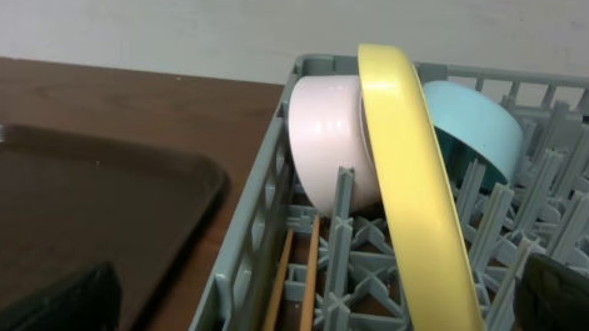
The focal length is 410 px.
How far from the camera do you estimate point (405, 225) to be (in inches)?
5.18

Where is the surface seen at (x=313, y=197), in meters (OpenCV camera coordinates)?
(0.014, 0.023, 0.286)

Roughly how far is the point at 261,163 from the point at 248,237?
0.204 ft

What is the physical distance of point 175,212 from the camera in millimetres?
366

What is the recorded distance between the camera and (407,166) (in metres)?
0.138

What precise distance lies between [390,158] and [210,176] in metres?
0.296

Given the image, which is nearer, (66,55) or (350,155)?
(350,155)

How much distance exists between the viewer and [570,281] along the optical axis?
7.8 cm

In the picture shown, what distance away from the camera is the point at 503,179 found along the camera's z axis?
34.0 cm

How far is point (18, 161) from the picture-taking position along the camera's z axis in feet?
1.380

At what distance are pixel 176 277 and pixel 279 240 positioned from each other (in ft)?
0.264

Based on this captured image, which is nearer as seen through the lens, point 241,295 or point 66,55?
point 241,295

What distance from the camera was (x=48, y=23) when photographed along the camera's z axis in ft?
2.020

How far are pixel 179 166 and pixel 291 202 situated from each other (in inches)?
5.26

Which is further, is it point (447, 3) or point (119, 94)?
point (119, 94)

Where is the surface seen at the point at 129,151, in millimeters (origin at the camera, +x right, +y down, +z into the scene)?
(-173, -15, 433)

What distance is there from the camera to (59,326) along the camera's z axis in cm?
7.7

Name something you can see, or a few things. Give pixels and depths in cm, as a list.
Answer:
- chopsticks (309,296): 27.5 cm
- yellow plate (408,182): 13.6 cm
